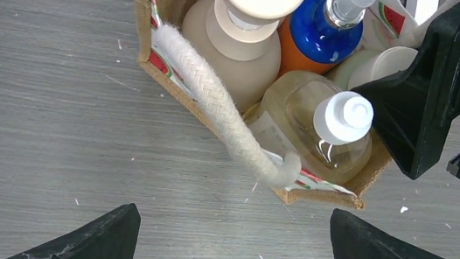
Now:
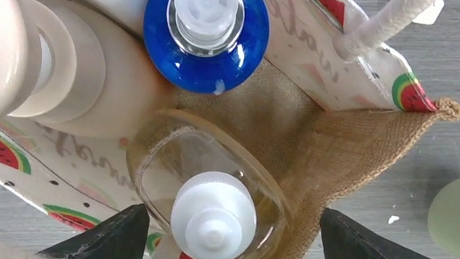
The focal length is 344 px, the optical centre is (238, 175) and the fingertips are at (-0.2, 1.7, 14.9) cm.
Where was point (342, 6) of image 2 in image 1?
[403, 19]
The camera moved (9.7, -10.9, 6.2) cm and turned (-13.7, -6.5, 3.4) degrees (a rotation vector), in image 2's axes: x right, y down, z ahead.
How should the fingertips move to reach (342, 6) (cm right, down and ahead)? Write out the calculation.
In image 1: (403, 19)
Lens distortion: small
With the camera's turn undone = (403, 19) rotated by (13.7, 6.5, -3.4) degrees = (473, -126)
Disparity in y = -126 − 6 = -132 px
Pixels from centre = -126 − 175 = -301 px
Depth = (focal length × move down − pixels from centre × move ahead) ÷ disparity = (344 × (-10.9) − (-301) × 6.2) ÷ (-132) = (-3749.6 − (-1866.2)) ÷ (-132) = -1883.4 ÷ (-132) = 14.3 cm
Right of the camera = (x − centre x) × depth ÷ focal length = (342 − 238) × 14.3 ÷ 344 = 4.3 cm
Down from the camera = (y − centre y) × depth ÷ focal length = (6 − 175) × 14.3 ÷ 344 = -7.0 cm
Offset = (right, down, depth) − fingertips = (4.3, -7.0, 14.3) − (-0.2, 1.7, 14.9) = (4.5, -8.7, -0.6) cm
Is that point where the fingertips would close? no
